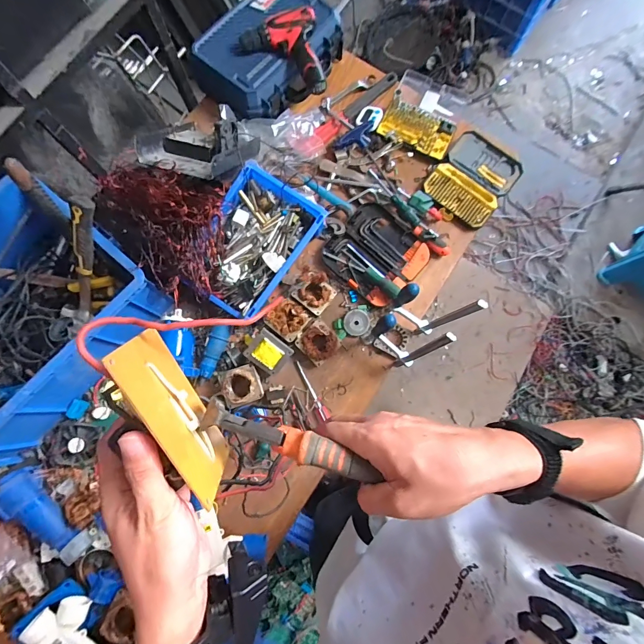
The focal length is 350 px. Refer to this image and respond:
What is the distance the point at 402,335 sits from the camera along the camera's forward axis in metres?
0.841

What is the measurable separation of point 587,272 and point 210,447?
6.538ft

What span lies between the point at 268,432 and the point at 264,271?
560mm

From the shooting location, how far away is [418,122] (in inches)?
36.90

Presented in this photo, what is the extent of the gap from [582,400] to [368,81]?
163.2 cm

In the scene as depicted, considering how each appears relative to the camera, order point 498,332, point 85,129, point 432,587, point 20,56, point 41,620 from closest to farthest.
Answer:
point 432,587
point 41,620
point 20,56
point 85,129
point 498,332

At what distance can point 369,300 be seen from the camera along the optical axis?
834 millimetres

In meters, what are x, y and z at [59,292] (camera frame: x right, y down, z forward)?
(-0.569, -0.063, 0.779)

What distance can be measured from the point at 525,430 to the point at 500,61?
8.431ft

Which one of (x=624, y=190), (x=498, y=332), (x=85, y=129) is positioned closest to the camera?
(x=85, y=129)

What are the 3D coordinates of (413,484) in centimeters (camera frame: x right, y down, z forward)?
(6.2, 11.1, 23.1)

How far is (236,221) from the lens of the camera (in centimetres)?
78.2

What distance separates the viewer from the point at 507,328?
1.628 meters

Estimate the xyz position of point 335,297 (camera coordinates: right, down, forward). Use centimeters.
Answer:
(3.4, -5.9, 86.3)

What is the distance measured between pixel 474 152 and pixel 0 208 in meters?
1.088

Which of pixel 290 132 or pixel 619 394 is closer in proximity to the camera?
pixel 290 132

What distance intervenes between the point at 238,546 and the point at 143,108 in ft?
4.387

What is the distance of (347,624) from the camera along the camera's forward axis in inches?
13.84

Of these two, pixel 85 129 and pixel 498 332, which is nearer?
pixel 85 129

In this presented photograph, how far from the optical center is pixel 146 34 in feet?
3.642

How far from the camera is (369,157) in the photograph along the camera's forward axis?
3.012ft

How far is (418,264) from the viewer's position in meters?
0.859

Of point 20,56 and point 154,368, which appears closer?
point 154,368
